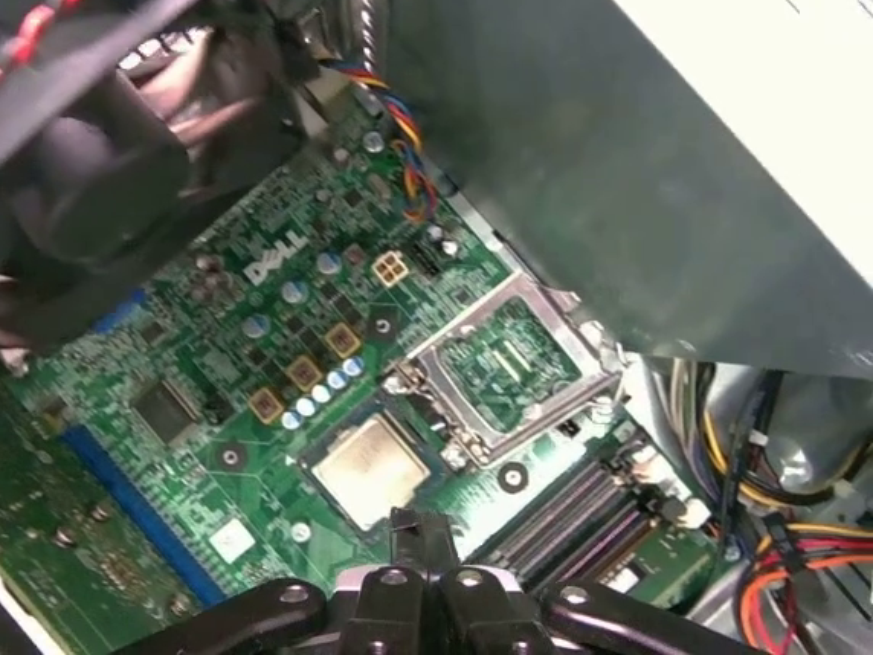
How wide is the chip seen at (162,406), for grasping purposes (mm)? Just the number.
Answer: 22
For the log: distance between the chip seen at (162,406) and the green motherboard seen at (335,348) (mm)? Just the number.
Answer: 68
